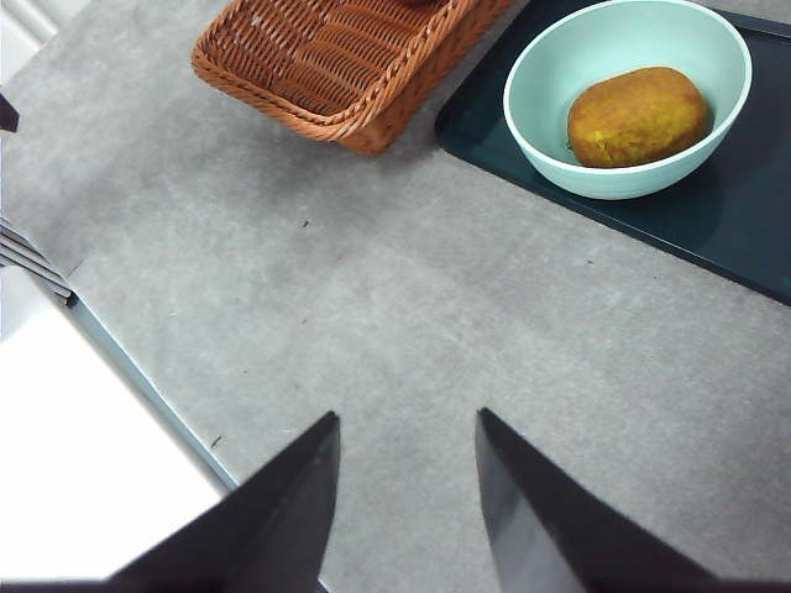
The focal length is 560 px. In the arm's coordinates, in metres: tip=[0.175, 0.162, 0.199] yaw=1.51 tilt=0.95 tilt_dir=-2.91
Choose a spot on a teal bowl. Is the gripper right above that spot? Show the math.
Teal bowl: pixel (613, 37)
Going straight down, the gripper lands at: (539, 533)
Gap right in the image ≈ 0.080 m
Gap up in the image ≈ 0.263 m
Image right, in the arm's axes = (cos(yaw), sin(yaw)) = (cos(1.51), sin(1.51)) = (0.061, 0.998)
Image up, in the arm's axes = (-sin(yaw), cos(yaw)) = (-0.998, 0.061)
Move = gap right × image right + gap up × image up = 0.080 × (0.061, 0.998) + 0.263 × (-0.998, 0.061) = (-0.258, 0.096) m
Goal = tip + move = (0.175, 0.162) + (-0.258, 0.096) = (-0.083, 0.258) m
Distance to move = √((-0.258)² + 0.096²) = 0.275 m
Lined up (within 0.02 m)? 0.275 ≥ 0.02, so no
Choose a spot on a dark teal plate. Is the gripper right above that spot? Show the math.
Dark teal plate: pixel (723, 219)
Going straight down, the gripper lands at: (539, 533)
Gap right in the image ≈ 0.115 m
Gap up in the image ≈ 0.150 m
Image right, in the arm's axes = (cos(yaw), sin(yaw)) = (cos(1.51), sin(1.51)) = (0.061, 0.998)
Image up, in the arm's axes = (-sin(yaw), cos(yaw)) = (-0.998, 0.061)
Move = gap right × image right + gap up × image up = 0.115 × (0.061, 0.998) + 0.150 × (-0.998, 0.061) = (-0.143, 0.124) m
Goal = tip + move = (0.175, 0.162) + (-0.143, 0.124) = (0.032, 0.286) m
Distance to move = √((-0.143)² + 0.124²) = 0.189 m
Lined up (within 0.02 m)? 0.189 ≥ 0.02, so no
